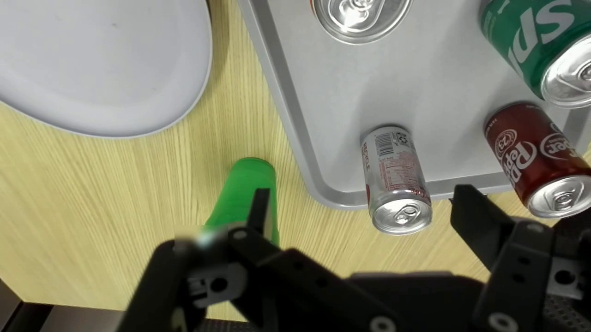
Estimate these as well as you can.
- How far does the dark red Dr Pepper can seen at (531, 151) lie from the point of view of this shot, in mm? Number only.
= 293
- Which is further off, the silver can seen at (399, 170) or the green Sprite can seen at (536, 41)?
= silver can
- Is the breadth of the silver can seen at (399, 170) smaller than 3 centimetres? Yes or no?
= No
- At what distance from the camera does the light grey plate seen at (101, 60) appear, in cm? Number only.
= 32.3
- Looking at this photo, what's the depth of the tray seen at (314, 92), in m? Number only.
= 0.339
